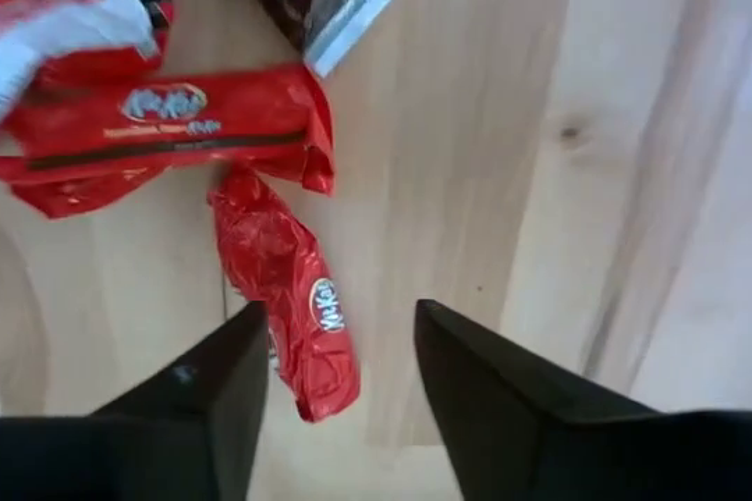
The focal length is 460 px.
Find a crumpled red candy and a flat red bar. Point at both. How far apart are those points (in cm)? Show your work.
Crumpled red candy: pixel (284, 301), depth ≈ 12.2 cm
Flat red bar: pixel (169, 118), depth ≈ 10.4 cm
Offset in the image plane ≈ 5.1 cm
Depth offset = 12.2 - 10.4 = 1.8 cm
Total distance = √(offset in the image plane² + depth offset²) = √(5.1² + 1.8²) = 5.4 cm
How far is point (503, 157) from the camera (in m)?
0.133
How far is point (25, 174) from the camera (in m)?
0.105
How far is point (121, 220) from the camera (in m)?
0.137
